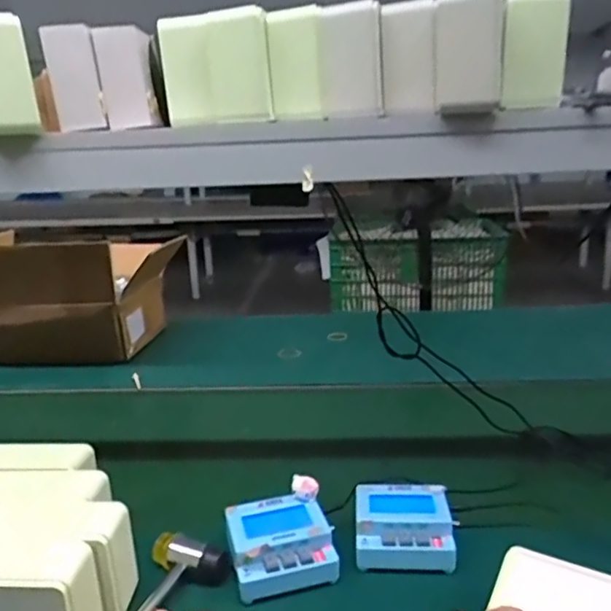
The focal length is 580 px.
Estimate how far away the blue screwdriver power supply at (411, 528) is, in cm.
63.6
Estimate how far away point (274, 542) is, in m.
0.587
